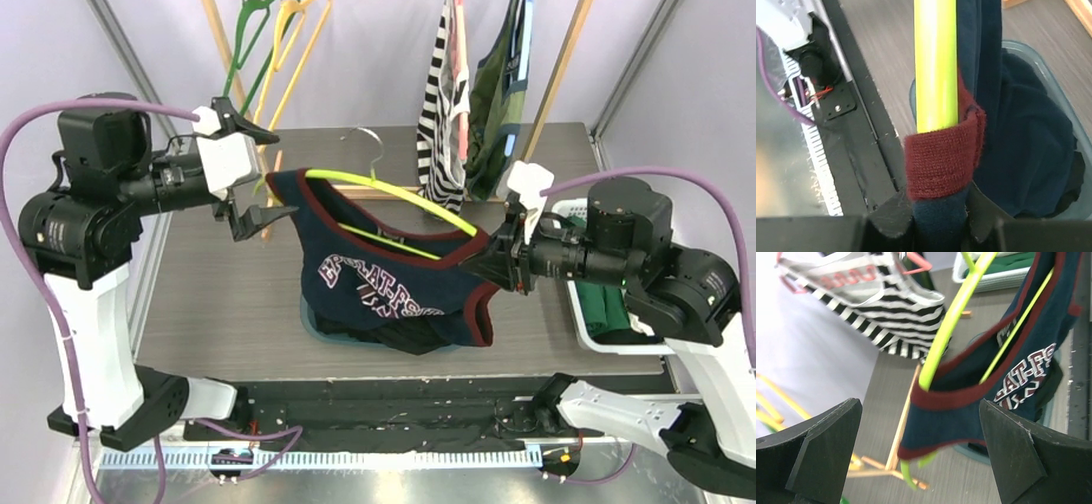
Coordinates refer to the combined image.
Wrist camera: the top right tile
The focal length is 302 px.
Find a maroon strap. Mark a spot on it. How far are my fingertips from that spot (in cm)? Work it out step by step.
Where the fingertips would meet: at (944, 171), depth ≈ 14.9 cm
Maroon strap: at (942, 154), depth ≈ 7.8 cm
Forward = object depth - fingertip depth = 7.8 - 14.9 = -7.1 cm
Right of the fingertips ≈ 0.1 cm
Down from the fingertips ≈ -1.3 cm
Distance = sqrt(forward^2 + right^2 + down^2) = sqrt((-7.1)^2 + 0.1^2 + (-1.3)^2) = 7.2 cm
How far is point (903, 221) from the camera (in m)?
0.08
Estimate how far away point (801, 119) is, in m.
0.62
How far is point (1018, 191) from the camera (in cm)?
44.0
